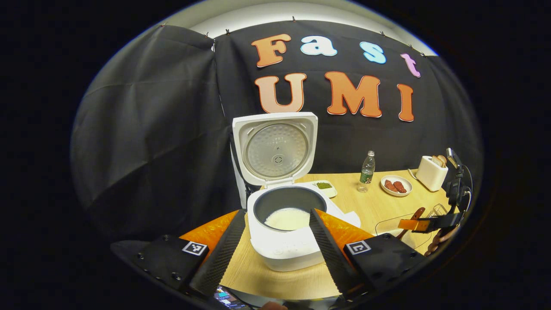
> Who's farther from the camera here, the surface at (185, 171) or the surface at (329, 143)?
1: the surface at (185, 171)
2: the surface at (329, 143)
2: the surface at (329, 143)
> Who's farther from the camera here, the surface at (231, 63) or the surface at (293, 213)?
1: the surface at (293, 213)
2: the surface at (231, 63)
2: the surface at (231, 63)
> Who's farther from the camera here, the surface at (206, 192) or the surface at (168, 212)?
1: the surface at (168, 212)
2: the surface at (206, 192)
2: the surface at (206, 192)
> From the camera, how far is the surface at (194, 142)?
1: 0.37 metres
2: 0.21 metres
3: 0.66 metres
3: 0.66 metres
